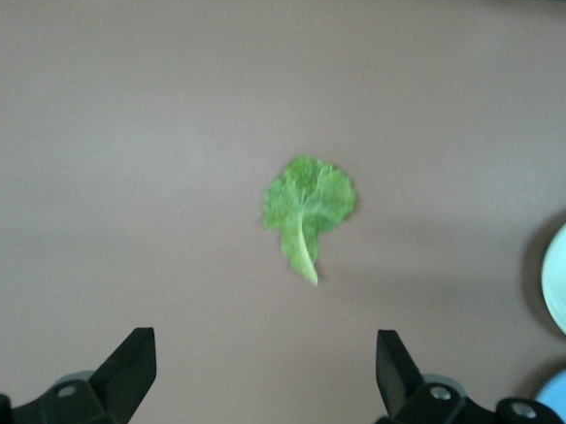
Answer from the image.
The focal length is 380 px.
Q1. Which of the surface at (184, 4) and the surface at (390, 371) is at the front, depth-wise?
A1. surface at (390, 371)

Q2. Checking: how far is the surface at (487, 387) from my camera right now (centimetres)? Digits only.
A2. 52

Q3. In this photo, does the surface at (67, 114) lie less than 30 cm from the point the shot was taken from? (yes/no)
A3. No

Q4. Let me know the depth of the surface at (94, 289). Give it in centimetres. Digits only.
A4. 57

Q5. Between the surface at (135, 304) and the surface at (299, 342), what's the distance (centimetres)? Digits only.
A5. 25

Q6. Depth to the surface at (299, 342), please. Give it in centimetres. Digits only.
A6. 54

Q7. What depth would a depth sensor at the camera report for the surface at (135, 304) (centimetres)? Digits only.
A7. 56

